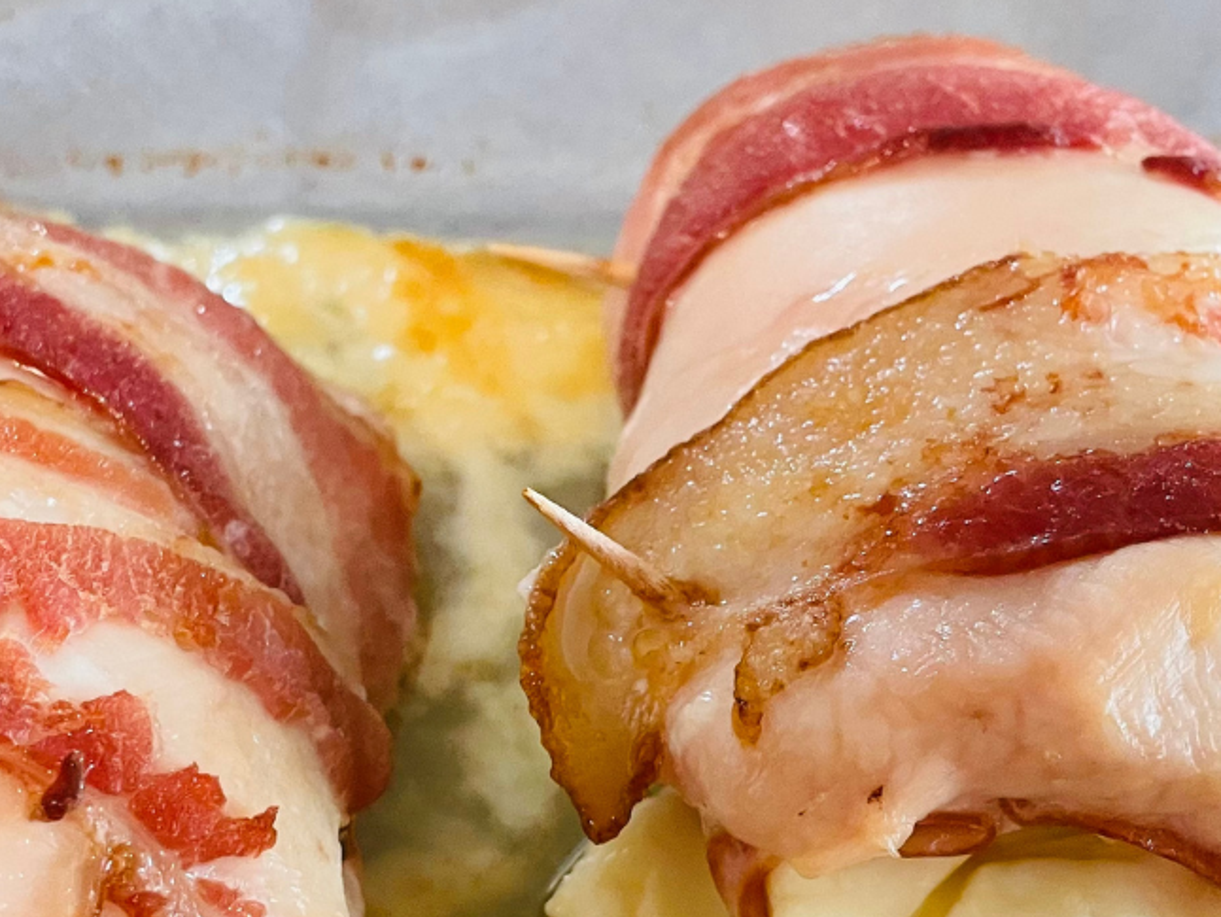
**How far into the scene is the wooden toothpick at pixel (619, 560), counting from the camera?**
0.225 metres.

